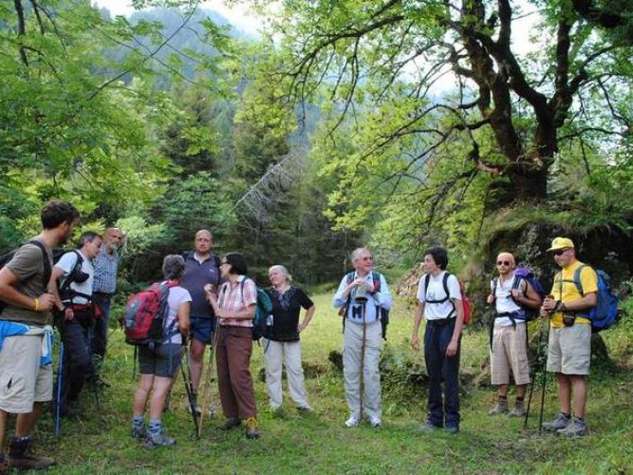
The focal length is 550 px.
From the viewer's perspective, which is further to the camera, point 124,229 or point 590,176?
point 124,229

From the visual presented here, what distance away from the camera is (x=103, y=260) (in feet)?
22.0

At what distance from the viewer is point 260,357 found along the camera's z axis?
9473mm

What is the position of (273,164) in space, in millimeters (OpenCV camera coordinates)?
(-2151, -3661, 27526)

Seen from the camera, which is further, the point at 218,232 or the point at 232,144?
the point at 232,144

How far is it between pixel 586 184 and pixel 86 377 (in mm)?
8687

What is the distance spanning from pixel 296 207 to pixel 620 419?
25504 mm

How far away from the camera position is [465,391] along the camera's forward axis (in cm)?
752

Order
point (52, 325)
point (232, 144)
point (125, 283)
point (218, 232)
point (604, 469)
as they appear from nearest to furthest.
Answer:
1. point (604, 469)
2. point (52, 325)
3. point (125, 283)
4. point (218, 232)
5. point (232, 144)

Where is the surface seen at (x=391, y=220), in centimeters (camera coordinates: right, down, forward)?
(166, -37, 1204)

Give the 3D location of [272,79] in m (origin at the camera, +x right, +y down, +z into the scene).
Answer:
(-0.78, -2.81, 9.71)

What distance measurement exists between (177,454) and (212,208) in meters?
19.0

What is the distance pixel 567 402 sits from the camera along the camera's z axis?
5763 mm

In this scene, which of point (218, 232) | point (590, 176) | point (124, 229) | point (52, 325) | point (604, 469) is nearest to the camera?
point (604, 469)

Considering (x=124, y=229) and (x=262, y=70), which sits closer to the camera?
(x=262, y=70)

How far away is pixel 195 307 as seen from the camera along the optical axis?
6121mm

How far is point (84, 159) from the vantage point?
683 cm

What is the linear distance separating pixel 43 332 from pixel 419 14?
20.0 ft

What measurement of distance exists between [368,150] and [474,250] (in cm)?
297

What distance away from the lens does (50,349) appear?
4333mm

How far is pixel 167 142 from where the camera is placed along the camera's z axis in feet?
76.5

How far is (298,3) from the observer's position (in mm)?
8379

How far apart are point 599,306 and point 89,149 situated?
18.3 feet
